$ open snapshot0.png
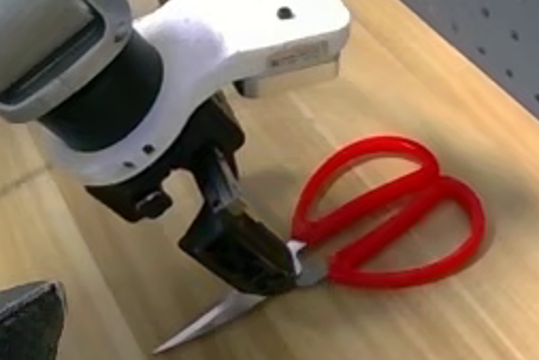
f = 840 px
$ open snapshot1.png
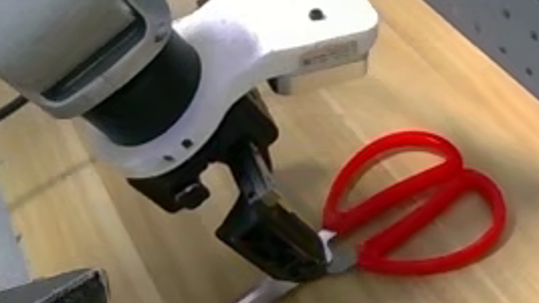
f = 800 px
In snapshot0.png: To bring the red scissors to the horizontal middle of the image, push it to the left.
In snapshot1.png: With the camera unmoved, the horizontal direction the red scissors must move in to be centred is left.
